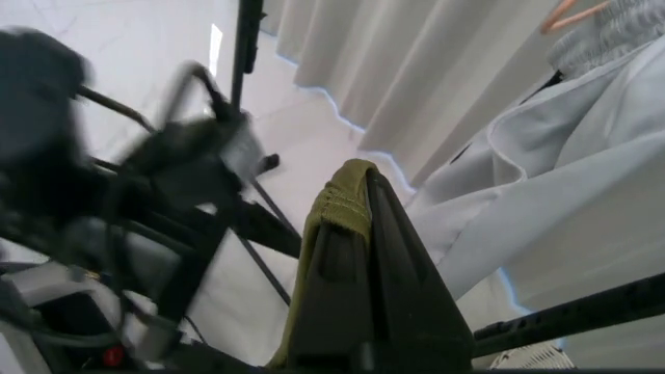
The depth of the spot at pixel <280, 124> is 1285 millimetres.
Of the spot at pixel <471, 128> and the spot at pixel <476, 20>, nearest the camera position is the spot at pixel <476, 20>.
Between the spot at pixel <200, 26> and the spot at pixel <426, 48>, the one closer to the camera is the spot at pixel <426, 48>.
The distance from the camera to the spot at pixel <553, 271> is 1038 millimetres.
